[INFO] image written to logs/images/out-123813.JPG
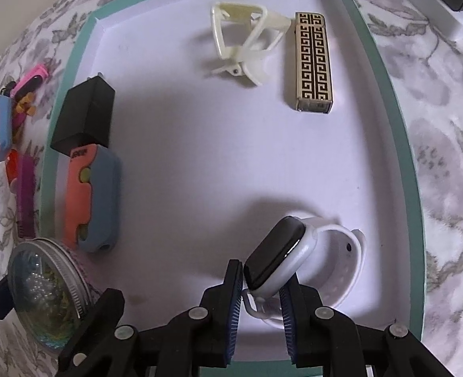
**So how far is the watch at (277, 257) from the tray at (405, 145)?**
8.5 centimetres

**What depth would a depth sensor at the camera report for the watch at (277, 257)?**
9.4 centimetres

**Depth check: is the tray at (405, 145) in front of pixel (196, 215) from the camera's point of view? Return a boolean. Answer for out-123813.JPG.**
true

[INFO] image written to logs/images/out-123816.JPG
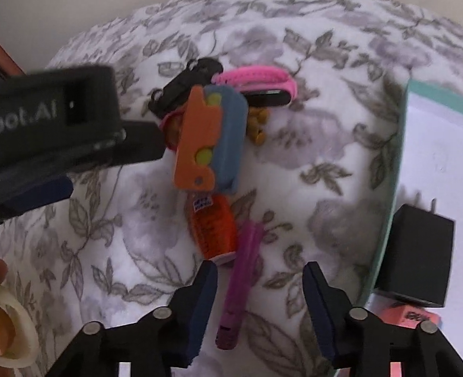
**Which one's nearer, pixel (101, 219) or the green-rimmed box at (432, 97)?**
the green-rimmed box at (432, 97)

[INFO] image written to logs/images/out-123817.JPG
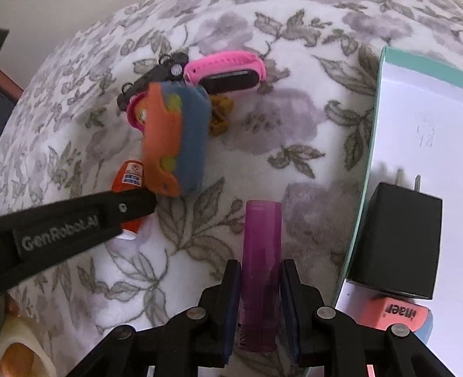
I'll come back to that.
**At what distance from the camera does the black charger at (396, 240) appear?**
8.8 centimetres

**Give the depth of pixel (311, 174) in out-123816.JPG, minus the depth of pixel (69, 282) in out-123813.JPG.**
6.7 centimetres

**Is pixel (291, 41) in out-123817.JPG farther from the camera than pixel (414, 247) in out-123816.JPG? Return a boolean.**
true

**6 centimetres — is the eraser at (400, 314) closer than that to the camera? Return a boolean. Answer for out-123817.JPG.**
false

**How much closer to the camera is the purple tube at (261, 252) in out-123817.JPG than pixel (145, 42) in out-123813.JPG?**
5.9 centimetres

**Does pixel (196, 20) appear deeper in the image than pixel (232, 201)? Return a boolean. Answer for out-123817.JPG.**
true

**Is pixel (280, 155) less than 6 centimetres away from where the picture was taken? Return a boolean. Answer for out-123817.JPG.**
false

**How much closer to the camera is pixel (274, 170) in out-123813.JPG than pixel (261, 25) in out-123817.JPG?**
6.7 centimetres

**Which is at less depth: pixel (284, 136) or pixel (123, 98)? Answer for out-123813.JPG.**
pixel (284, 136)

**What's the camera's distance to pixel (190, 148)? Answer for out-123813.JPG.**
14.7 centimetres

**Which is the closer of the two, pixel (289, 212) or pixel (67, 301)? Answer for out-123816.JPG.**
pixel (289, 212)

